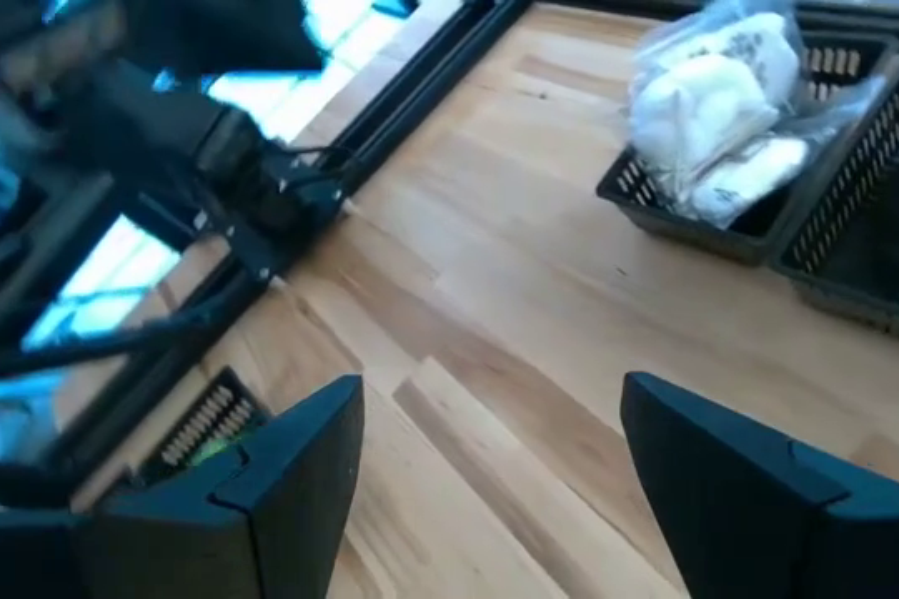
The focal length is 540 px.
1. How far left or right should I steer the arm to line up with the black tray at (746, 242)?
Right 15 cm
2. how far in front of the tool tip is the black tray at (746, 242), along the approach
19 cm
